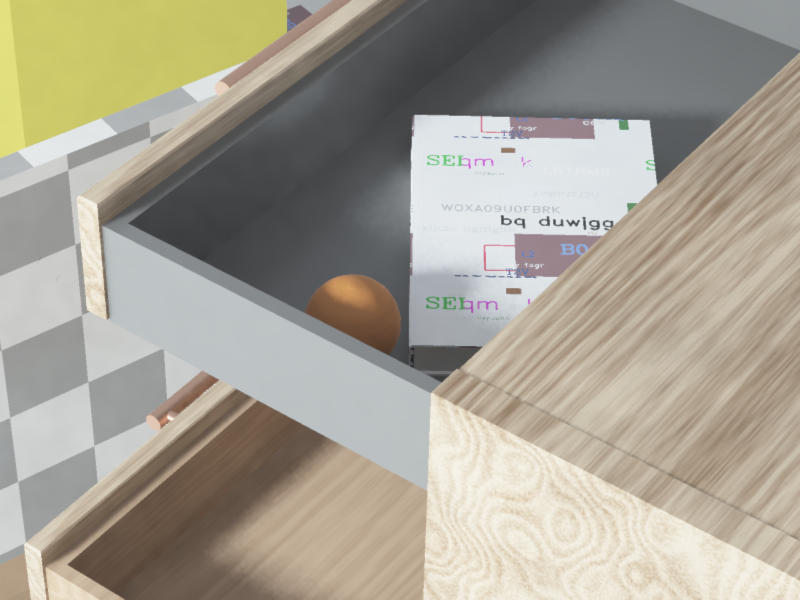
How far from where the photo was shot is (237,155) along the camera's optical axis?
105.7 centimetres

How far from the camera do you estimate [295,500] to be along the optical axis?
1.315 m

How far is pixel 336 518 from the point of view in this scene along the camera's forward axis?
1.305 meters

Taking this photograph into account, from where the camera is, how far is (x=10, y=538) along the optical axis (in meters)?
1.575

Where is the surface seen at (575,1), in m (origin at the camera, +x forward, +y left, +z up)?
(1.243, -0.096, 0.163)

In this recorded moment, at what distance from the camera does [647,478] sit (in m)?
0.846

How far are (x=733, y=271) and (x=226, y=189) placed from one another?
25.3 centimetres

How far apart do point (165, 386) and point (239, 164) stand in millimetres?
548

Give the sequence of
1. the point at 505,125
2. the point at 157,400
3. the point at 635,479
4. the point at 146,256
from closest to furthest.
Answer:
the point at 635,479, the point at 146,256, the point at 505,125, the point at 157,400

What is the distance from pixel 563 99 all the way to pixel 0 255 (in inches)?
16.71

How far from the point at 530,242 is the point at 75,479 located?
619mm

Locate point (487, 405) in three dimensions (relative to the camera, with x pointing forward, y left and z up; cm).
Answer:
(87.5, -3.4, -4.0)

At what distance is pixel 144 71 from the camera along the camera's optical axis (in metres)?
2.567

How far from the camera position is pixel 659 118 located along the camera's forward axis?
45.77 inches

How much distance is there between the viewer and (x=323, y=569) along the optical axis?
1.275 m

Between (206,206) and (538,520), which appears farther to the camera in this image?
(206,206)

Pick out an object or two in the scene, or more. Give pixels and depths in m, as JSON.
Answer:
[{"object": "ball", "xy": [358, 310], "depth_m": 0.985}]

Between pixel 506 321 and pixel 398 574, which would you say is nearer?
pixel 506 321
